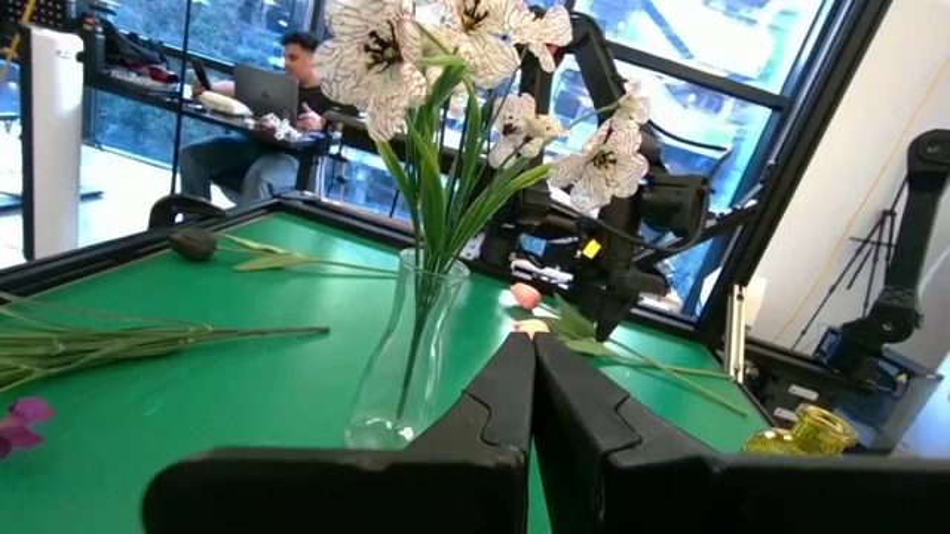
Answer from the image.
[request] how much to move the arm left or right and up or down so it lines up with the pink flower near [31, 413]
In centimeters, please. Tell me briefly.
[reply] 26 centimeters to the left and 11 centimeters down.
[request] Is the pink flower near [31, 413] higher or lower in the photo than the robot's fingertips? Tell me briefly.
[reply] The pink flower near [31, 413] is lower in the photo.
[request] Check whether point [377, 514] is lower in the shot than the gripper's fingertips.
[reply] Yes.
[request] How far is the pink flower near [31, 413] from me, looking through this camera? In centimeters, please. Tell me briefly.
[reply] Its depth is about 27 centimeters.
